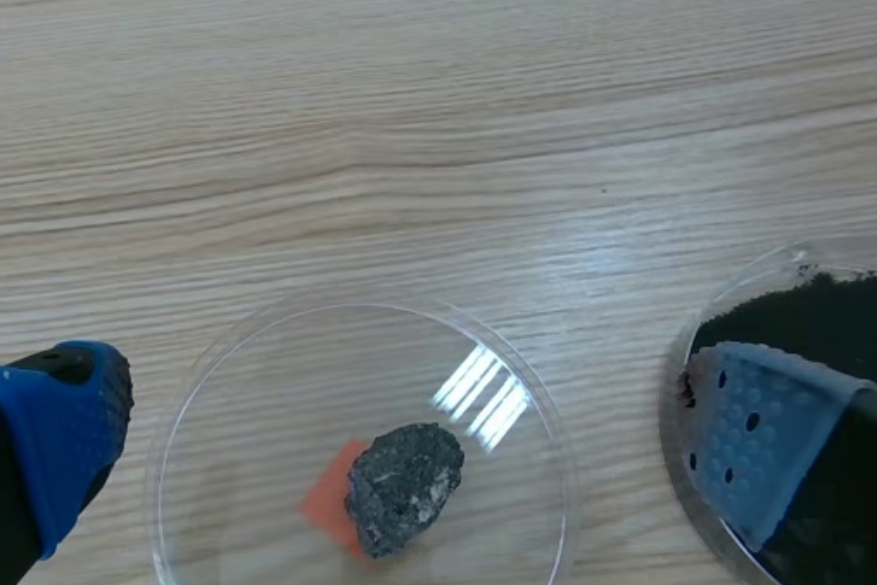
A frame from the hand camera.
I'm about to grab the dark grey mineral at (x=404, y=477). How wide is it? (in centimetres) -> 2.1
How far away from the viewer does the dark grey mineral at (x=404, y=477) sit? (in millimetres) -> 142
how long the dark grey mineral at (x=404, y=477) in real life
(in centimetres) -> 3.0
